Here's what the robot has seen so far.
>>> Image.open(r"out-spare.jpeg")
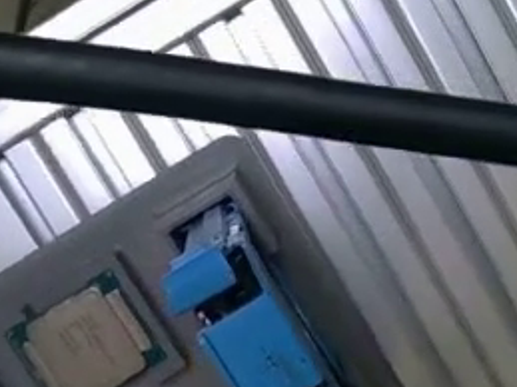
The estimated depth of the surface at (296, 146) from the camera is 34.3 cm.
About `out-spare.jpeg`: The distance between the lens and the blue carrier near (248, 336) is 18.4 cm.
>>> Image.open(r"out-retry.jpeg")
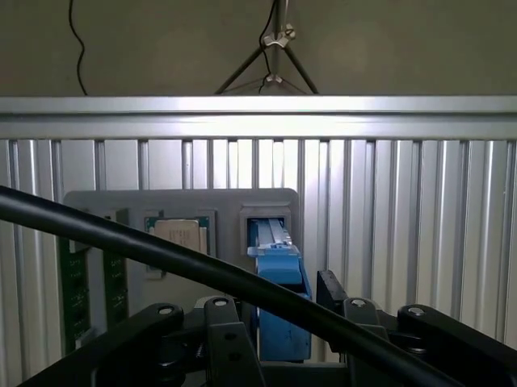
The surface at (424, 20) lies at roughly 110.0 cm from the camera.
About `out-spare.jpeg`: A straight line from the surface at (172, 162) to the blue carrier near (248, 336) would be 16.7 cm long.
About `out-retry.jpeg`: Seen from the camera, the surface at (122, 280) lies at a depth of 27.5 cm.
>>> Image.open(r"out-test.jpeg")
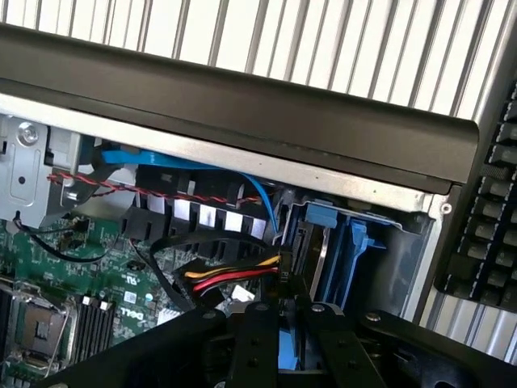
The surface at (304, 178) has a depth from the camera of 15.3 cm.
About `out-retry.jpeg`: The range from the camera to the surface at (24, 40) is 112.0 cm.
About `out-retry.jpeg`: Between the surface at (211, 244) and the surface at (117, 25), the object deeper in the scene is the surface at (117, 25).
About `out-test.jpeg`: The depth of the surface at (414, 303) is 15.5 cm.
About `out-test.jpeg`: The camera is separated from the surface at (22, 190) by 25.1 cm.
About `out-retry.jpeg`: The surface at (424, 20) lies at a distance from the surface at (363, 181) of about 113.1 cm.
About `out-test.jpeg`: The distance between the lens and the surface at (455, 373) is 7.4 cm.
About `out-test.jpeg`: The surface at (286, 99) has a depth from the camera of 15.1 cm.
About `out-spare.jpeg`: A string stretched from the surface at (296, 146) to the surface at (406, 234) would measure 6.2 cm.
